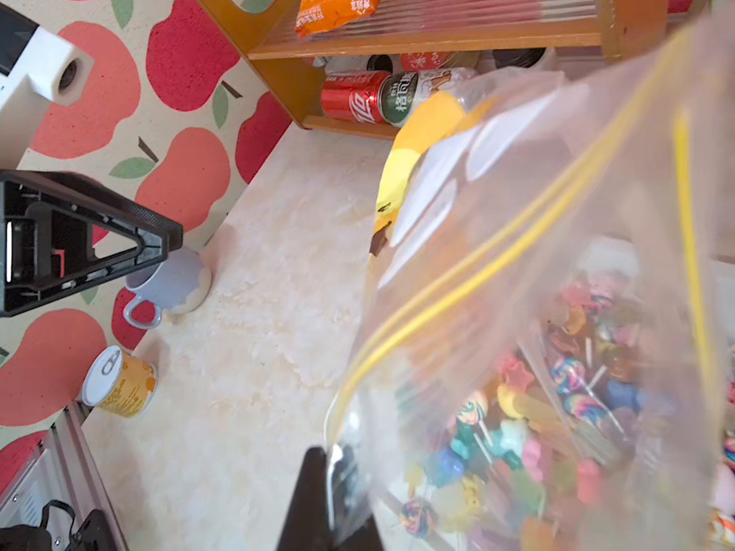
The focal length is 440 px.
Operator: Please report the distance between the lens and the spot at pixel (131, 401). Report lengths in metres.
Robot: Around 0.578 m.
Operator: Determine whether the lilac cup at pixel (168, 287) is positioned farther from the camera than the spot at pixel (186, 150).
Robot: No.
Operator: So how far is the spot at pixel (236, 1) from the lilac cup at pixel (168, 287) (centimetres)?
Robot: approx 44.8 cm
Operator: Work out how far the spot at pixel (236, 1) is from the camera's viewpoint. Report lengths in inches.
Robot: Looks like 26.1 in.
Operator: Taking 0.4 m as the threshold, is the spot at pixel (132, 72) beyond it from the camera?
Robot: Yes.
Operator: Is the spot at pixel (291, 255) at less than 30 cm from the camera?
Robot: No.
